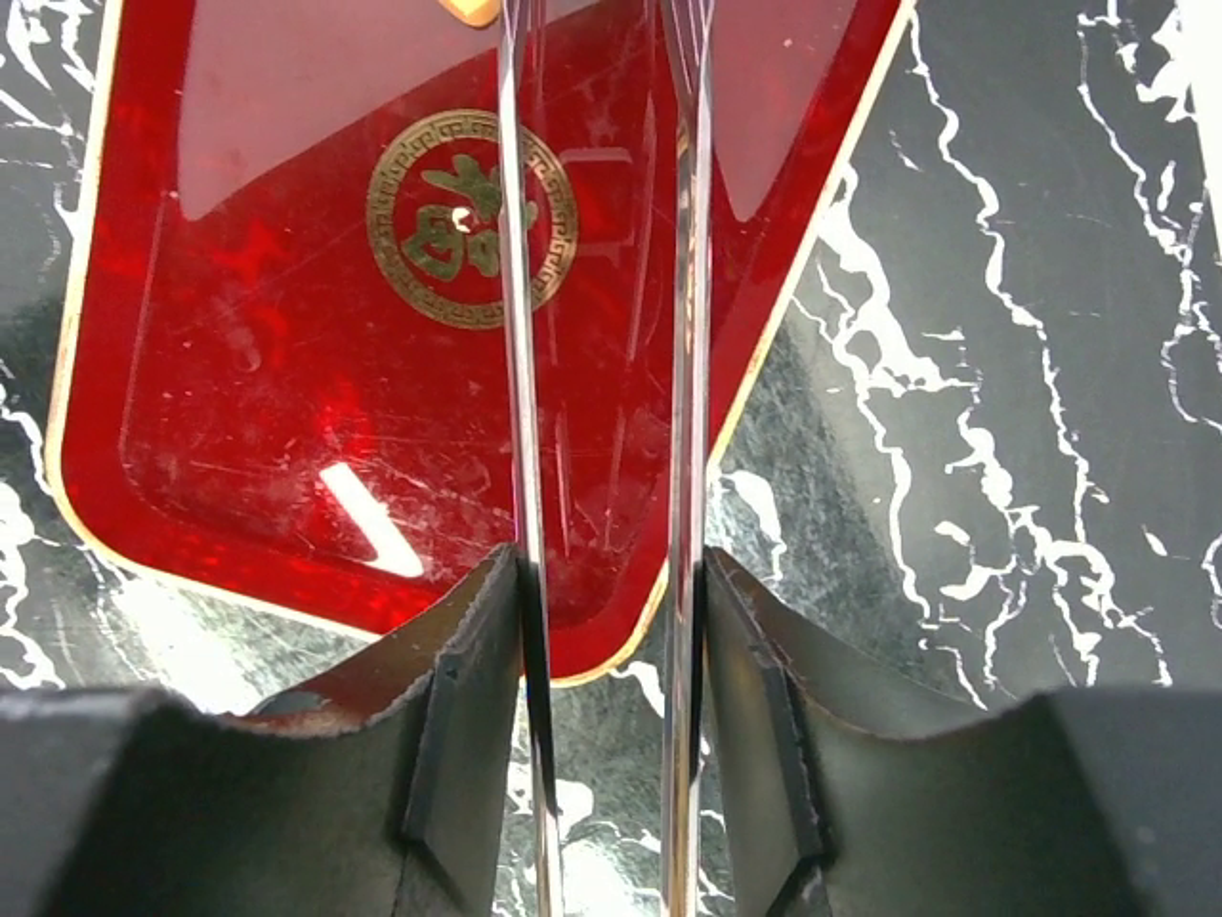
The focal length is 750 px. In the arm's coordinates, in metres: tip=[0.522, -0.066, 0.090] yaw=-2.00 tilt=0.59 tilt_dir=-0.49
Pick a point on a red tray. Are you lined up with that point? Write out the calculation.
Red tray: at (281, 409)
Going straight down, the gripper lands at: (602, 461)
Gap right in the picture ≈ -0.090 m
Gap up in the picture ≈ 0.017 m
Picture right, in the arm's axes = (cos(yaw), sin(yaw)) = (cos(-2.00), sin(-2.00)) = (-0.416, -0.909)
Picture up, in the arm's axes = (-sin(yaw), cos(yaw)) = (0.909, -0.416)
Move = gap right × picture right + gap up × picture up = -0.090 × (-0.416, -0.909) + 0.017 × (0.909, -0.416) = (0.053, 0.075) m
Goal = tip + move = (0.522, -0.066) + (0.053, 0.075) = (0.575, 0.009) m
Distance to move = √(0.053² + 0.075²) = 0.092 m
Lined up (within 0.02 m)? 0.092 ≥ 0.02, so no
